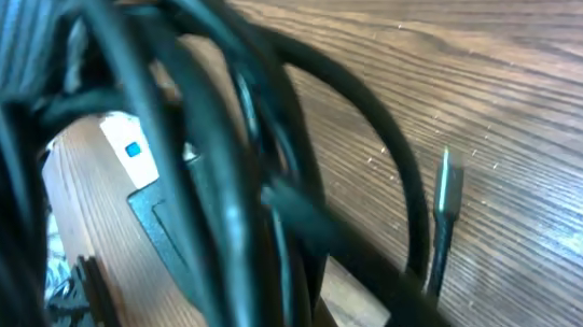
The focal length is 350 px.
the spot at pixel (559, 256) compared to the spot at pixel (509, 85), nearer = The spot at pixel (559, 256).
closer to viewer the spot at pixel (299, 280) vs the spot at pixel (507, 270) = The spot at pixel (299, 280).
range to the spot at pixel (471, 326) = 16.2 centimeters.
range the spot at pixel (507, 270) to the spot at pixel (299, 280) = 13.9 centimeters.
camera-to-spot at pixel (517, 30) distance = 18.6 centimeters.
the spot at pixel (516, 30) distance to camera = 18.7 centimeters.
